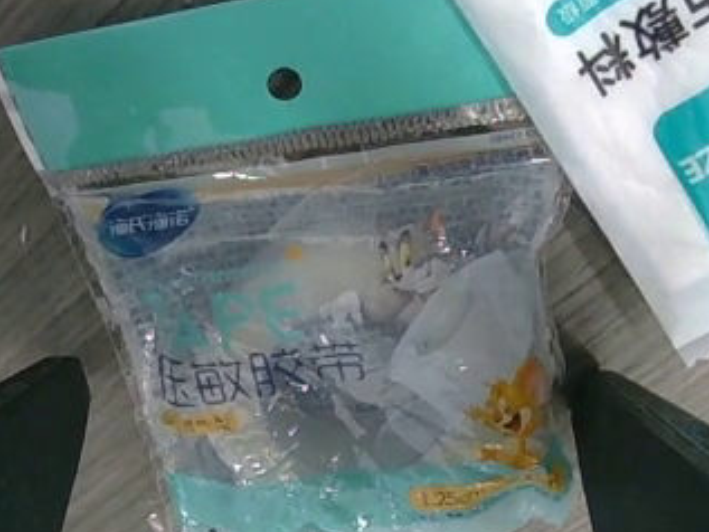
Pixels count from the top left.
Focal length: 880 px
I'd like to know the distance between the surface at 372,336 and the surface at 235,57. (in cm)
4.2
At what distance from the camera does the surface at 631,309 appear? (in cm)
14.5
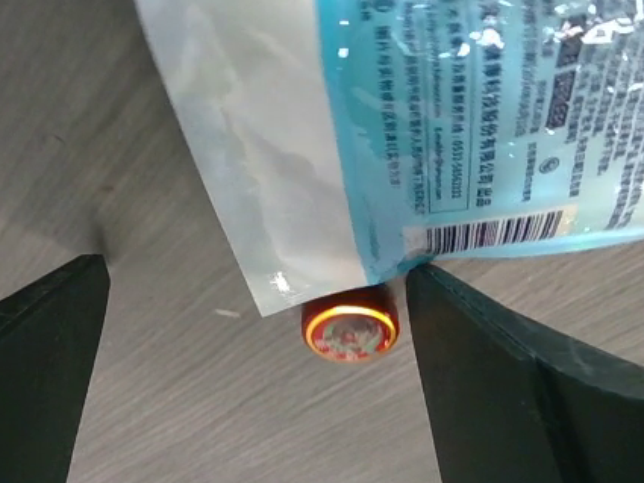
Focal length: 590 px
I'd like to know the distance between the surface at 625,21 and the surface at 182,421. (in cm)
18.2
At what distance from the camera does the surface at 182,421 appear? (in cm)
21.2
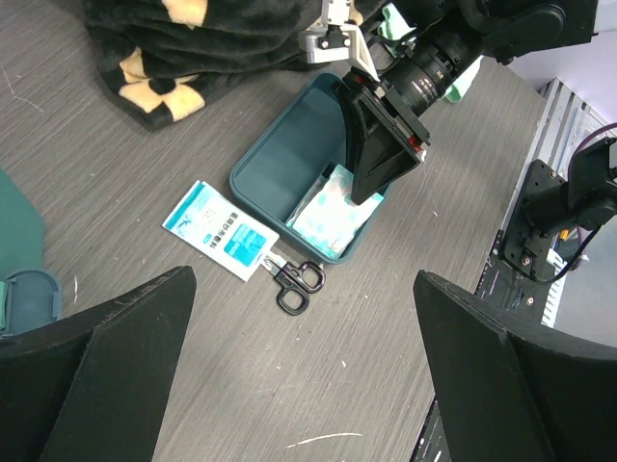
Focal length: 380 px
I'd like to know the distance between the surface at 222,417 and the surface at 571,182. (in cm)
48.7
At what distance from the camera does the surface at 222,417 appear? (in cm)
34.8
